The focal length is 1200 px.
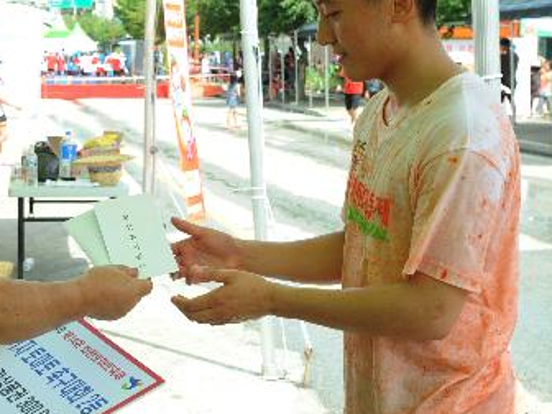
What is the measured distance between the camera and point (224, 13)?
51.9 m

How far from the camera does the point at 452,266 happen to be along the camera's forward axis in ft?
7.11

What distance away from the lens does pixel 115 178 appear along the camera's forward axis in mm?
9761

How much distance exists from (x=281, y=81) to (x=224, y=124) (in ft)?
49.2

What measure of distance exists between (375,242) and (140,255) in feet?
1.54

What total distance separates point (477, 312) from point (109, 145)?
27.2 ft

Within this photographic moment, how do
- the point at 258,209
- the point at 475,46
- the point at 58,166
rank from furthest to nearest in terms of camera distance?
the point at 58,166
the point at 258,209
the point at 475,46

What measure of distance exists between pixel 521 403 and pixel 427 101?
666 millimetres

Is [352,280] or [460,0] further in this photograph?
[460,0]

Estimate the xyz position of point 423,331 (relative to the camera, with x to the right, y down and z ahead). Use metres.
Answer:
(0.26, 0.22, 2.21)

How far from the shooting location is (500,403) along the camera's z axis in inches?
94.2

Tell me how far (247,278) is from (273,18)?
44.7m

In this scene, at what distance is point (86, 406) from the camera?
245 cm

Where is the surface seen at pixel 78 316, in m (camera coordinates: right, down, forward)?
(-0.36, 0.20, 2.17)

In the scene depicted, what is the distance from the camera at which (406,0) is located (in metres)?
2.31

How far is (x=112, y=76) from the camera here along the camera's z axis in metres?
56.0

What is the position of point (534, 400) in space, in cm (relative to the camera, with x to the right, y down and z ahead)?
(136, 102, 657)

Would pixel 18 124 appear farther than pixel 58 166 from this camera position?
Yes

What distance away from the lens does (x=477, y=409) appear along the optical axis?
2.34m

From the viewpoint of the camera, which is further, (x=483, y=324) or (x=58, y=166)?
(x=58, y=166)

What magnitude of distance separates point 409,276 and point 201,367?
16.1ft

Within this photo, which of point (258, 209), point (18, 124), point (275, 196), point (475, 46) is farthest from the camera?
point (18, 124)

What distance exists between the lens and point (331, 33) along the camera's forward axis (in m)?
2.39
